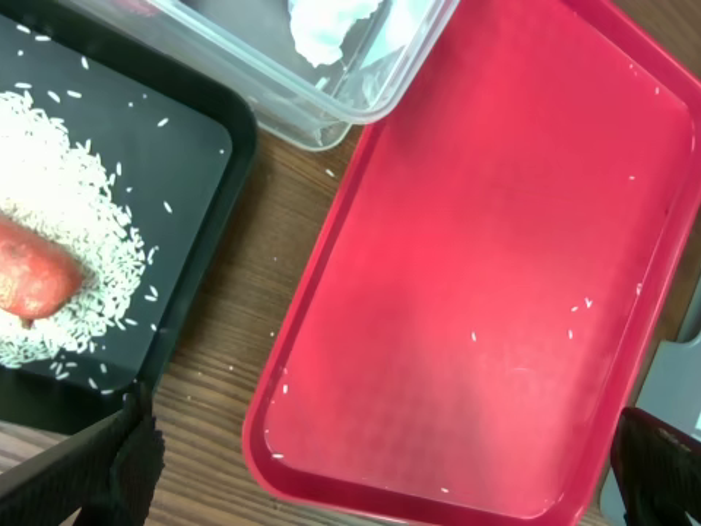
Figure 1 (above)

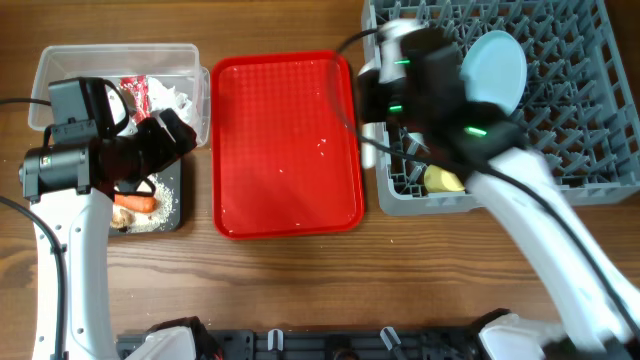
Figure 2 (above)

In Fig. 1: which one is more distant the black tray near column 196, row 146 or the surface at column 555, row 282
The surface at column 555, row 282.

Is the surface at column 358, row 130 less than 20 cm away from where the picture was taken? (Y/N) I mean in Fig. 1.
N.

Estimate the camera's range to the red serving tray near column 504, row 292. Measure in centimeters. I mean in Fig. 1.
35.0 cm.

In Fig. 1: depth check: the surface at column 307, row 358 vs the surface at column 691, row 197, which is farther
The surface at column 691, row 197.

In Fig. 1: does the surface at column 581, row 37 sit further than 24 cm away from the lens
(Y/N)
Y.

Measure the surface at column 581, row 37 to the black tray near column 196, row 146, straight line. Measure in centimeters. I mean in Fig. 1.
29.7 cm.

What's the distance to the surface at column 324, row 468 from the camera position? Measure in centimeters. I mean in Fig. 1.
31.9 cm.

